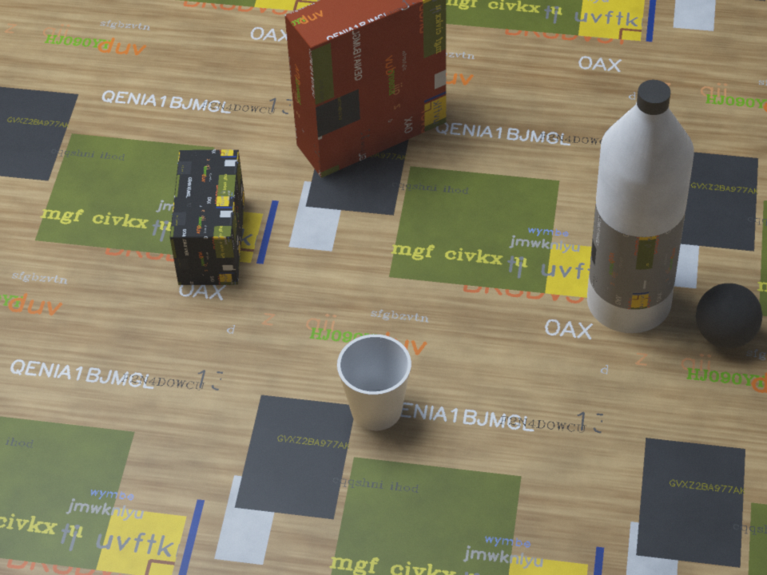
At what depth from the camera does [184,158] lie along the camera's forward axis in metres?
2.024

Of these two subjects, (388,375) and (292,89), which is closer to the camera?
(388,375)

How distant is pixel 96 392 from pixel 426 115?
49.1cm

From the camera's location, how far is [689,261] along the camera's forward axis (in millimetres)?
2021

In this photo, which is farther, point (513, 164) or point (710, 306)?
point (513, 164)

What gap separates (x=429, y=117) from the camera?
6.996 ft

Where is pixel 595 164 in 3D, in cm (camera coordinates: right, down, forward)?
(23.5, -13.7, 211.0)

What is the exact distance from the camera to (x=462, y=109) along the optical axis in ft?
7.112

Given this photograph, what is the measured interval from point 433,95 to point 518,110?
11.3 centimetres

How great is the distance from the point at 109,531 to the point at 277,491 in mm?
166

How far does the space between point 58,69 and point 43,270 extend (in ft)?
0.992

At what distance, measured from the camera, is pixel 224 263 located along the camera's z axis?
1.990 meters

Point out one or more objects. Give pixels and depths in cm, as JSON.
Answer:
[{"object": "ball", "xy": [729, 315], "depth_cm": 190.0}, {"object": "bottle", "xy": [639, 214], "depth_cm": 181.7}]

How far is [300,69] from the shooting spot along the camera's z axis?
201.2 centimetres

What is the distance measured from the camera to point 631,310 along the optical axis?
193.4 cm

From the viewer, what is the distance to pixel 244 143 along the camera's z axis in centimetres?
214.4

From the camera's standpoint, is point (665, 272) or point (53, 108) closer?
point (665, 272)

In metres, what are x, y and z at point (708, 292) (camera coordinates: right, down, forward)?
(0.328, 0.005, 1.926)
